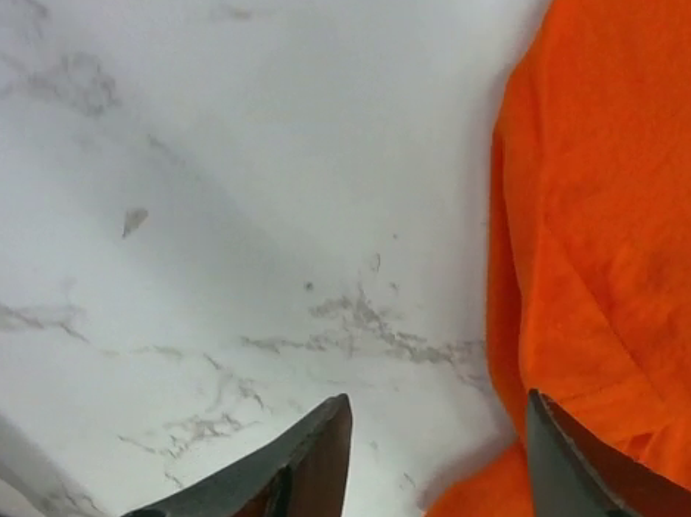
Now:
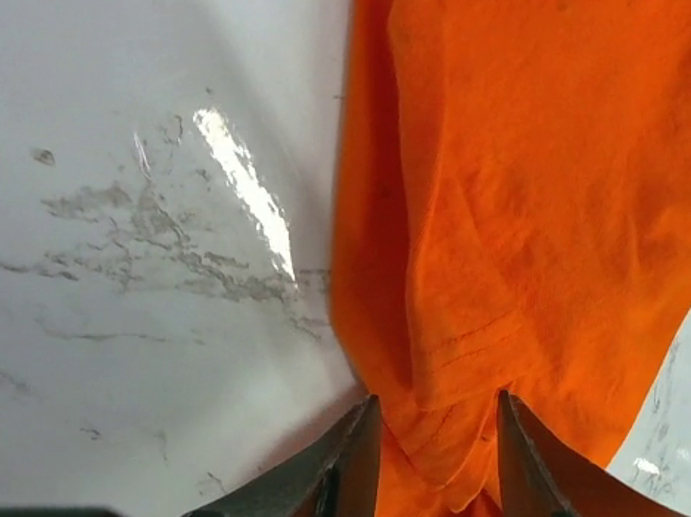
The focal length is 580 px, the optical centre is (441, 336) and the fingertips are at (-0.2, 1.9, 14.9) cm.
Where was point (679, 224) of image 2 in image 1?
out of view
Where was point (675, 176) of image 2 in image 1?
out of view
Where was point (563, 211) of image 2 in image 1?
out of view
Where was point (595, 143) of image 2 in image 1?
out of view
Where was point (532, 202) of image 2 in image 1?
[676, 281]
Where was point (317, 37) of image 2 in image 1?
[466, 188]
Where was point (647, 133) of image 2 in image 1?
out of view
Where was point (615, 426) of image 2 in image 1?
out of view
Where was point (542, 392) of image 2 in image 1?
out of view
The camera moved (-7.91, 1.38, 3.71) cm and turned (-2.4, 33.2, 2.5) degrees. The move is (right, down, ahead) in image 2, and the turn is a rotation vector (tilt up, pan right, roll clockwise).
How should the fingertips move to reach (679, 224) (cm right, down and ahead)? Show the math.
In image 1: out of view, so can't triangulate
Estimated depth ≈ 25.0 cm
Right of the camera ≈ 10.4 cm
Down from the camera ≈ -4.9 cm
From the fingertips = (right, down, depth) - fingertips = (10.4, -4.9, 25.0) - (-0.2, 1.9, 14.9) = (10.6, -6.8, 10.1) cm
Between the fingers? no
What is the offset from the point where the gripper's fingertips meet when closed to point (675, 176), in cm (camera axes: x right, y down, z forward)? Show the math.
In image 1: out of view, so can't triangulate
Estimated depth ≈ 24.5 cm
Right of the camera = (x - centre x) * depth / focal length = (675 - 441) * 24.5 / 580 = 9.9 cm
Down from the camera = (y - centre y) * depth / focal length = (176 - 336) * 24.5 / 580 = -6.8 cm
From the fingertips = (right, down, depth) - fingertips = (9.9, -6.8, 24.5) - (-0.2, 1.9, 14.9) = (10.1, -8.7, 9.6) cm
Between the fingers? no
